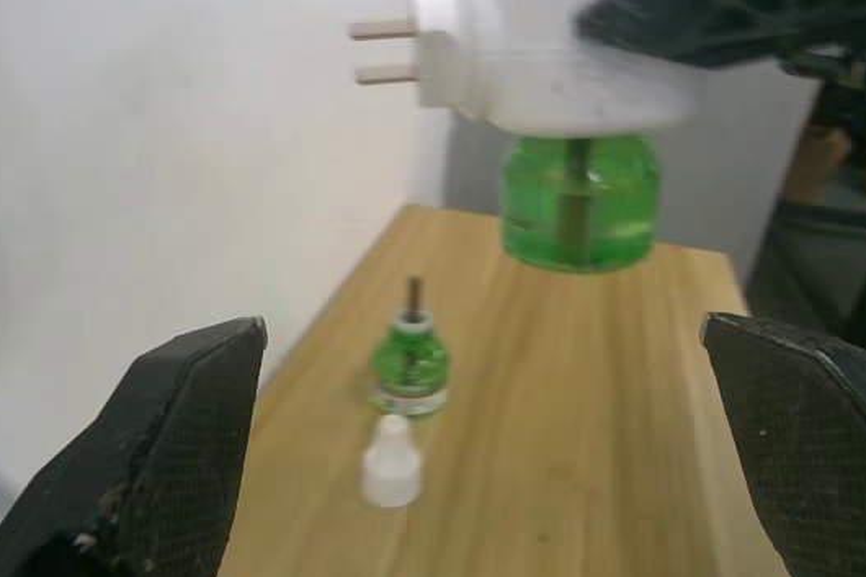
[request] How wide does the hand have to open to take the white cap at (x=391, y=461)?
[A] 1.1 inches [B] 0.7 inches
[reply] [A] 1.1 inches
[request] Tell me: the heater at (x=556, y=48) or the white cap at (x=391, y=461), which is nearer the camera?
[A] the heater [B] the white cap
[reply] [A] the heater
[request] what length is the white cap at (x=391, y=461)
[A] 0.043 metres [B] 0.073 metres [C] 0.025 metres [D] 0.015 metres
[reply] [A] 0.043 metres
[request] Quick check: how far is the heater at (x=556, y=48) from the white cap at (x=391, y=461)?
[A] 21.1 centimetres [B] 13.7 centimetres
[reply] [A] 21.1 centimetres
